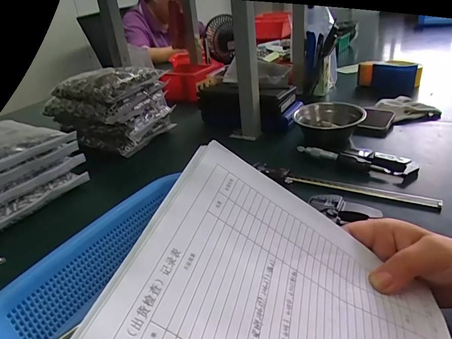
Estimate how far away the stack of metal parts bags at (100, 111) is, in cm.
73.5
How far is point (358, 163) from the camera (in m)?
0.559
